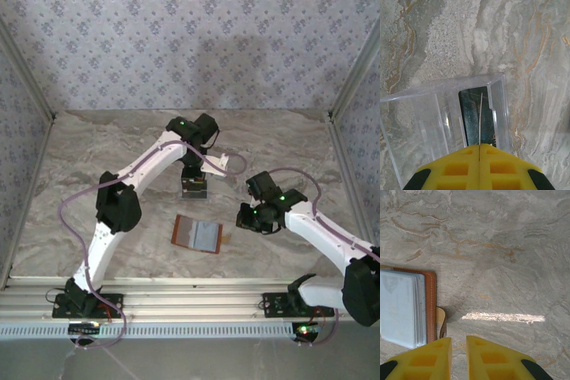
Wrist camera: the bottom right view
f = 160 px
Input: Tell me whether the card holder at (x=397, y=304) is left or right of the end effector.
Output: Left.
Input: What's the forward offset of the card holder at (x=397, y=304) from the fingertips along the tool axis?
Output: 0.088 m.
